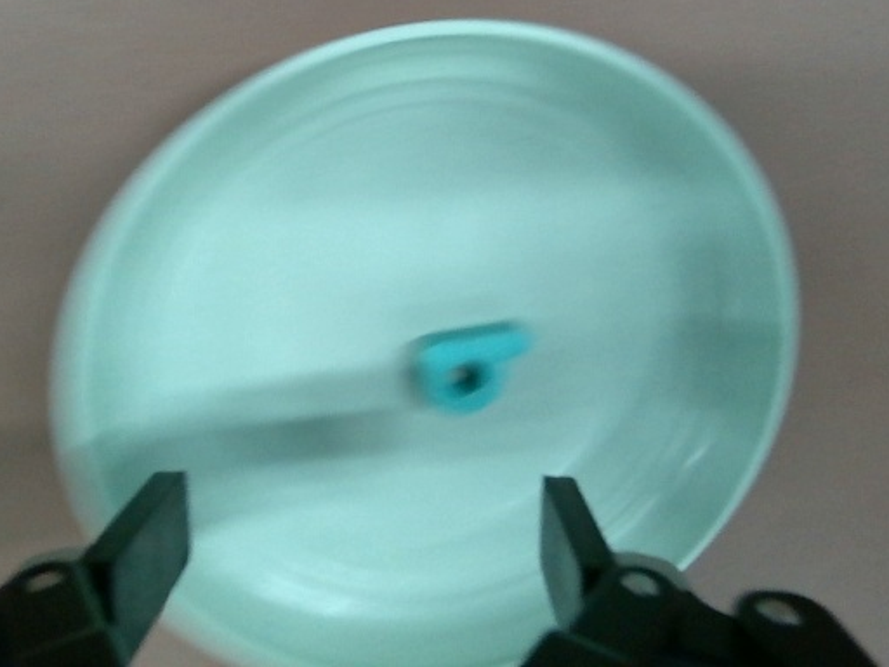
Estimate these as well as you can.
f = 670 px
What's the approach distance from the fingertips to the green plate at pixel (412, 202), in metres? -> about 0.029 m
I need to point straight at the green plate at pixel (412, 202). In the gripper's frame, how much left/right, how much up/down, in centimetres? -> 1.1 cm to the right / 7.1 cm up
